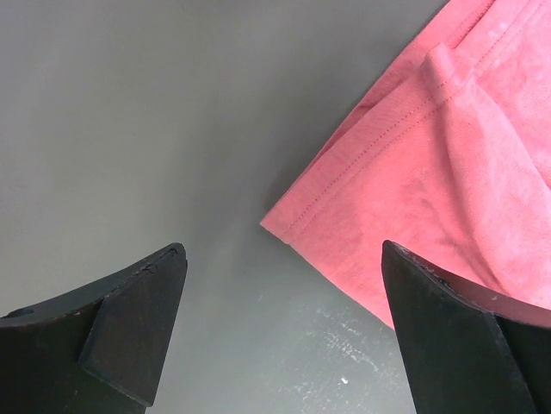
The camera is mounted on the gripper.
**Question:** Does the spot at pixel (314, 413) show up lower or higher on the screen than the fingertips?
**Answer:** lower

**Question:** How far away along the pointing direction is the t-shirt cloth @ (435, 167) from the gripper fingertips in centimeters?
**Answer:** around 5 cm

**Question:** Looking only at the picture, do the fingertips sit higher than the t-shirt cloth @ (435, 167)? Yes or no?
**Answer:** no

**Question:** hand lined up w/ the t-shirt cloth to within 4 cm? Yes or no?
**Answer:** no

